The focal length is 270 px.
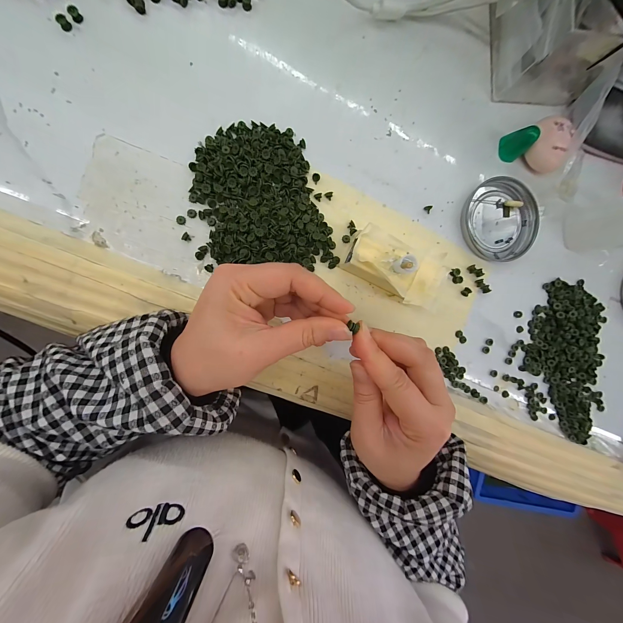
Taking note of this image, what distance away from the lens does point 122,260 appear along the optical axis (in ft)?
0.70

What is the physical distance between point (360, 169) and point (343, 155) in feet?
0.07

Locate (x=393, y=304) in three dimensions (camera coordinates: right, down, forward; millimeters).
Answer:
(78, -7, 253)

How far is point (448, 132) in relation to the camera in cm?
25.4

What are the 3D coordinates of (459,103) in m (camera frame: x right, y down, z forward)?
(0.142, -0.199, 0.255)

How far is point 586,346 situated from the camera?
0.27 metres

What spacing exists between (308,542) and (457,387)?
0.620 feet

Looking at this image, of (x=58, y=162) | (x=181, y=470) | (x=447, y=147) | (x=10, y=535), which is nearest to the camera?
(x=10, y=535)

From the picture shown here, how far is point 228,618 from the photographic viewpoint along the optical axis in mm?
134

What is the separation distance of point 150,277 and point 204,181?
8.9cm

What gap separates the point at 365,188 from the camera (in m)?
0.24

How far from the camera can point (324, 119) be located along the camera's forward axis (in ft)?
0.78

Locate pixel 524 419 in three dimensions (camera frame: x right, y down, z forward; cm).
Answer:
(22.4, 11.3, 27.9)

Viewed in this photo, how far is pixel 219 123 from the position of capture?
0.22 metres

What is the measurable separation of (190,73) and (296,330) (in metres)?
0.23

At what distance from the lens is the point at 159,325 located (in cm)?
17.3

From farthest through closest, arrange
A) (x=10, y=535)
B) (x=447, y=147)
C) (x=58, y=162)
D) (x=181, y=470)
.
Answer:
(x=447, y=147) > (x=58, y=162) > (x=181, y=470) > (x=10, y=535)

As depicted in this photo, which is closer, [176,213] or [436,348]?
[176,213]

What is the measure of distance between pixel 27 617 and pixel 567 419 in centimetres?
42.9

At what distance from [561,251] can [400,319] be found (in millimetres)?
191

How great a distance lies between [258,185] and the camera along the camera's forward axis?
0.727 ft

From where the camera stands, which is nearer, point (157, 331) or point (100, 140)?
point (157, 331)

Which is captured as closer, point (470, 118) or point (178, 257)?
point (178, 257)
